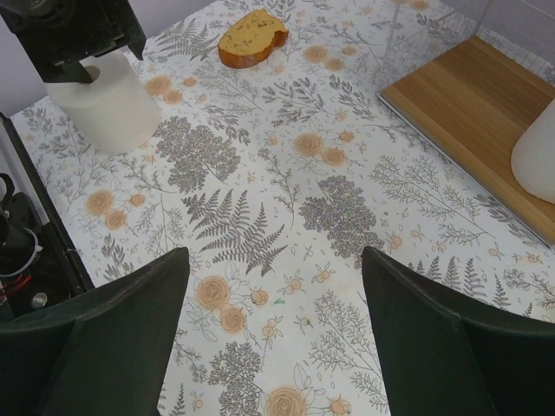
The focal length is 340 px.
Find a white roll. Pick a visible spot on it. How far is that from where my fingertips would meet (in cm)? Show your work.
Where the fingertips would meet: at (274, 255), depth ≈ 14.9 cm
White roll: at (113, 110), depth ≈ 43.9 cm
Forward = object depth − fingertip depth = 43.9 − 14.9 = 29.0 cm
Right of the fingertips ≈ -21.2 cm
Down from the fingertips ≈ -15.1 cm
Total distance = √(forward² + right² + down²) = √(29.0² + (-21.2)² + (-15.1)²) = 39.0 cm
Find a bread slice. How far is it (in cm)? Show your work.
Pixel: (251, 39)
Opposite edges: (223, 62), (277, 19)
Size in pixels = √((277 − 223)² + (62 − 19)²) = 69 px
Real size ≈ 11.7 cm
Depth = focal length × real size / size in pixels = 340 × 11.7 / 69 = 57.7 cm
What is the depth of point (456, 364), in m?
0.070
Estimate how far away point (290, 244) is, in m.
0.418
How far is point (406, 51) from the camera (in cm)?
53.8
